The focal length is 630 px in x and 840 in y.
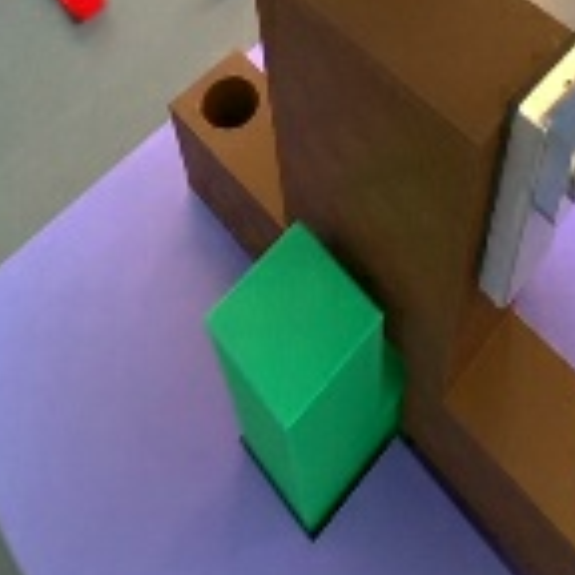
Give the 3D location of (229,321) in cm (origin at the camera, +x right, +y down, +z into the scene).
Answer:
(-1.3, 0.6, 14.9)

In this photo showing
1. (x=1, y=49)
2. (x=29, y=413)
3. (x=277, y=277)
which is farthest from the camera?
(x=1, y=49)

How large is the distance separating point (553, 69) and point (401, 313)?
2.55 inches

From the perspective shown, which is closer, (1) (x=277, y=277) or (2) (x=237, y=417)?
(1) (x=277, y=277)

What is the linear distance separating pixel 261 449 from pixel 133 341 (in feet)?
0.200

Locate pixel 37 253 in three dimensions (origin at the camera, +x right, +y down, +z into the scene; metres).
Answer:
(-0.088, -0.009, 0.232)

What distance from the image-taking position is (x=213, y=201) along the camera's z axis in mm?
225

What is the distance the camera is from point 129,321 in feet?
0.710

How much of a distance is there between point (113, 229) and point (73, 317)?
0.093ft

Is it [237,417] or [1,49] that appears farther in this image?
[1,49]

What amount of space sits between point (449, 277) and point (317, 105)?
0.043 m

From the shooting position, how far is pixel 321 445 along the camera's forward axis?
0.508 ft

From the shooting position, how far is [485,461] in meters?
0.166

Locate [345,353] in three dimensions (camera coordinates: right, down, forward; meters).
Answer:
(0.013, 0.011, 0.142)

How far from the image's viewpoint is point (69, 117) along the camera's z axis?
0.337m

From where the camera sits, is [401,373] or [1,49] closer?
[401,373]

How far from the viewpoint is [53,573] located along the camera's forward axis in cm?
18.5

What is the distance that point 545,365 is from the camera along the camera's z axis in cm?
17.1

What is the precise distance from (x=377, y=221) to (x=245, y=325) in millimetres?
36

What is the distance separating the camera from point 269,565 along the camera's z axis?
178mm

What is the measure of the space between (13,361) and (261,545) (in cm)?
9.6

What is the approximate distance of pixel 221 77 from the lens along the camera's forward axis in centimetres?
23.4

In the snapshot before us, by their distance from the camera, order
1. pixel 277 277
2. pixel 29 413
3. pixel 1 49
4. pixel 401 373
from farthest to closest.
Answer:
pixel 1 49 > pixel 29 413 > pixel 401 373 > pixel 277 277
